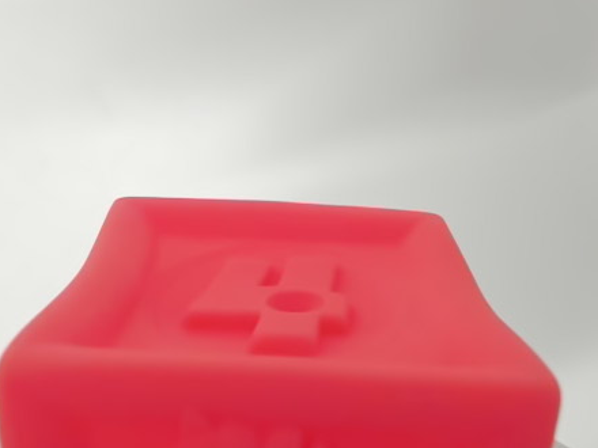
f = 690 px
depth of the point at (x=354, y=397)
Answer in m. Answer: Depth: 0.069 meters.
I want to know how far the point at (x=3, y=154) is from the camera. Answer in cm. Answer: Its depth is about 25.7 centimeters.
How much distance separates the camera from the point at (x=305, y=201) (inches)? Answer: Approximately 10.4 inches.
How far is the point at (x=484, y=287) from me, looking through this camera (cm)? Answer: The camera is 27.5 centimeters from the point at (x=484, y=287).
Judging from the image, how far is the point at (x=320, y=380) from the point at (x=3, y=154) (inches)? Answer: The distance is about 8.8 inches.
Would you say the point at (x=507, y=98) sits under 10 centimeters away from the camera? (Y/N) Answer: N
